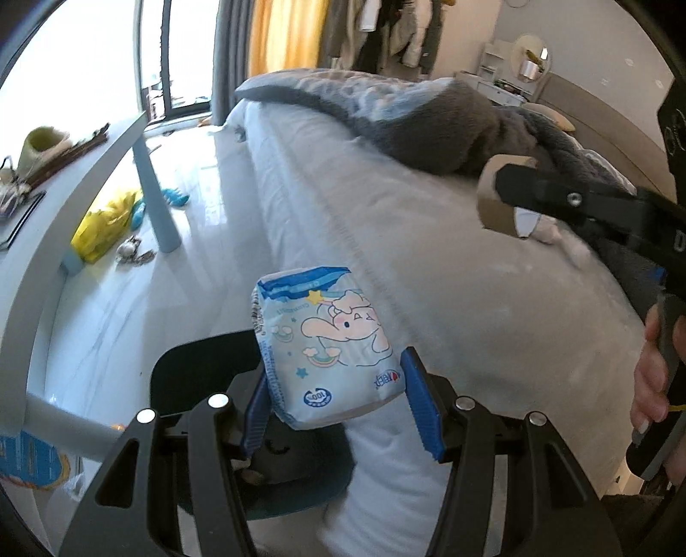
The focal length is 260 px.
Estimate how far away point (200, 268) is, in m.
0.69
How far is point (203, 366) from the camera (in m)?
0.30
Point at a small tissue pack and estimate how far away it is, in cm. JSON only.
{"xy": [328, 346], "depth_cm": 9.7}
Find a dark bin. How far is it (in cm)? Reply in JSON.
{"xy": [257, 462], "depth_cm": 40.1}
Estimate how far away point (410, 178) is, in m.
0.27
